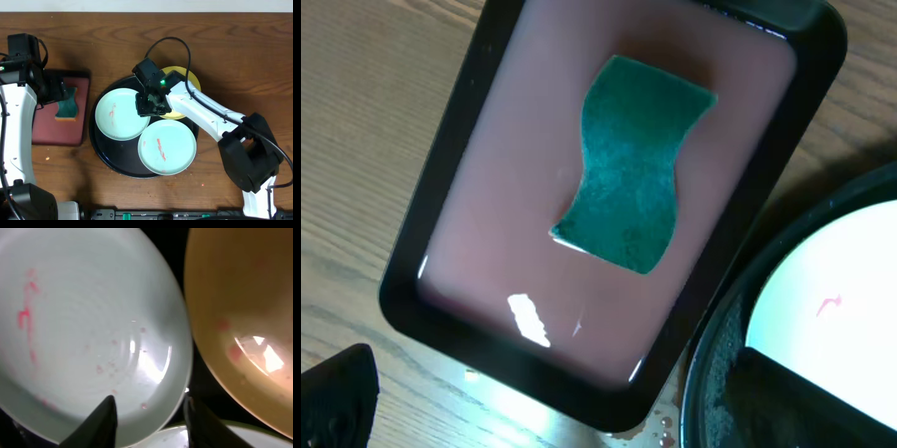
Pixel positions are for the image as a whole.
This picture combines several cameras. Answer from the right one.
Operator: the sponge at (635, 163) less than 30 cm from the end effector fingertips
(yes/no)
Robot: yes
